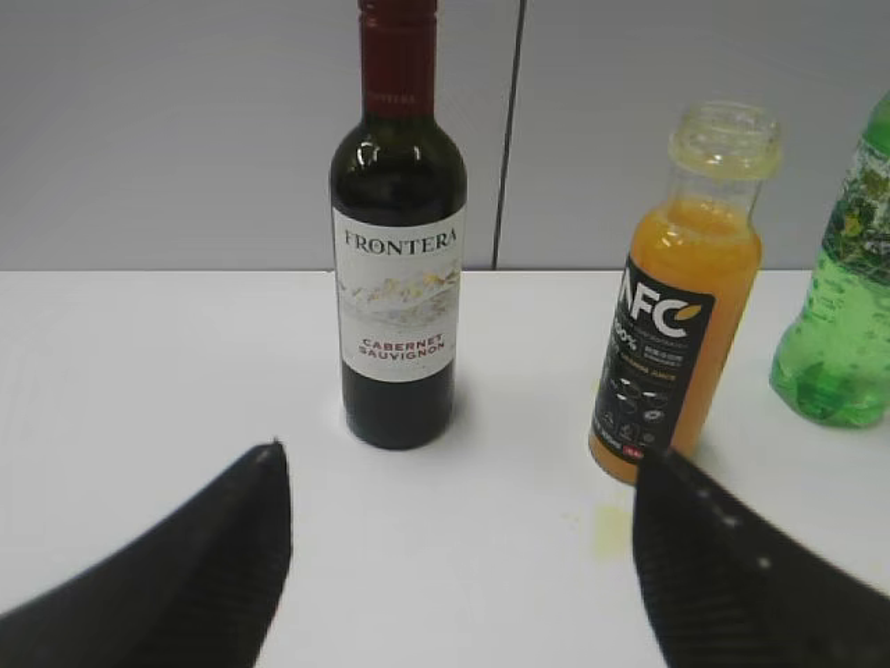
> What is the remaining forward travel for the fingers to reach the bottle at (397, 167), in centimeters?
19.2
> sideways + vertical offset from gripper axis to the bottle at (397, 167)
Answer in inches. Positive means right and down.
-1.0, -1.1
